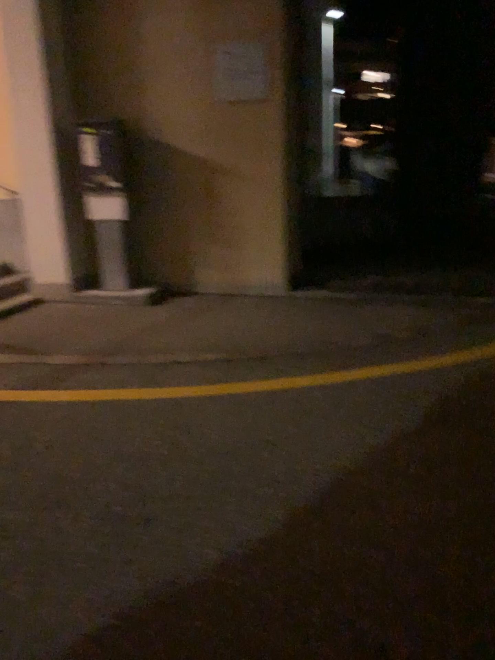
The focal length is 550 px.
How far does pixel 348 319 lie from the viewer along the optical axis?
16.1 ft

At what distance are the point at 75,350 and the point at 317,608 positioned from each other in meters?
2.92

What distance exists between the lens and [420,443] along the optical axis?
291 cm

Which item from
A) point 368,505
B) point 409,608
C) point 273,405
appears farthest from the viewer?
point 273,405

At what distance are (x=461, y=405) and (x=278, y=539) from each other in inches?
66.5

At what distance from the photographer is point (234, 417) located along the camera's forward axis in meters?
3.20

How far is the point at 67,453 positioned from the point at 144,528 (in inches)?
30.1

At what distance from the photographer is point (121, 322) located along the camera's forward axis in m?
4.87

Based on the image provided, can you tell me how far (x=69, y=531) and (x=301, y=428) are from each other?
136cm

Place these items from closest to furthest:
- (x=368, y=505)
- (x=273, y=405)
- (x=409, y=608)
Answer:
(x=409, y=608) < (x=368, y=505) < (x=273, y=405)

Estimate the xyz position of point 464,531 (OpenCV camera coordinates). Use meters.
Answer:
(0.88, 0.85, 2.23)

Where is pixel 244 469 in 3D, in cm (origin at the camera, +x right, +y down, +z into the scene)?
(-1, 71, 267)

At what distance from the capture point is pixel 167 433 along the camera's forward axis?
3.03 metres

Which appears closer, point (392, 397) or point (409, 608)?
point (409, 608)

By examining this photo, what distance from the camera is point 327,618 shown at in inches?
71.5

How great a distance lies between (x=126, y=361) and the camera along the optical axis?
4.03m

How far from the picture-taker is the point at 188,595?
1908 millimetres

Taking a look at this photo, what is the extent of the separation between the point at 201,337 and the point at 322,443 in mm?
1844

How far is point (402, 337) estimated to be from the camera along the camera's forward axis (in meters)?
4.47

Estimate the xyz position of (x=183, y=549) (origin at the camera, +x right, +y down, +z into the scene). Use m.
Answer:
(-0.25, 0.88, 2.13)

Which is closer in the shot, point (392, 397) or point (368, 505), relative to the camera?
point (368, 505)

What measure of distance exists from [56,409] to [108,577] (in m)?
1.50
